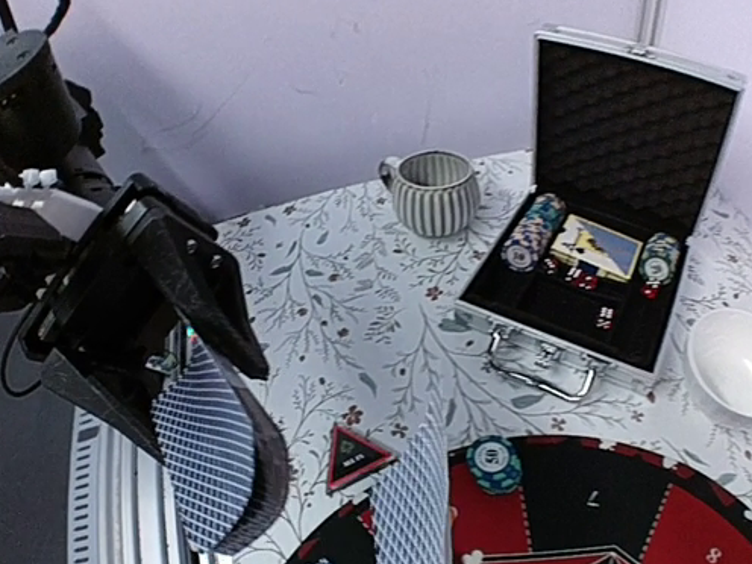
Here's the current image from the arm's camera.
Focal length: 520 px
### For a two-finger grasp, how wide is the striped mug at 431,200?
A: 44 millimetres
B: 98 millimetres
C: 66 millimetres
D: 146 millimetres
B: 98 millimetres

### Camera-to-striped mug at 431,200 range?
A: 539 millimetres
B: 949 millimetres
A: 539 millimetres

